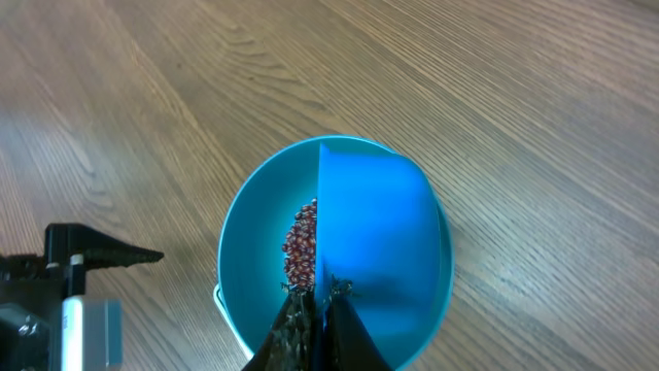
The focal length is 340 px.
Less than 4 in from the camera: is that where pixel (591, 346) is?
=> No
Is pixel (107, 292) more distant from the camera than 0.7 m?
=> No
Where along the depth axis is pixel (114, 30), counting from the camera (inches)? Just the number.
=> 20.7
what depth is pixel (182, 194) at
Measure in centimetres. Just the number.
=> 40.3
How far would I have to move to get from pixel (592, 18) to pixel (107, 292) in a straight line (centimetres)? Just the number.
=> 59.6
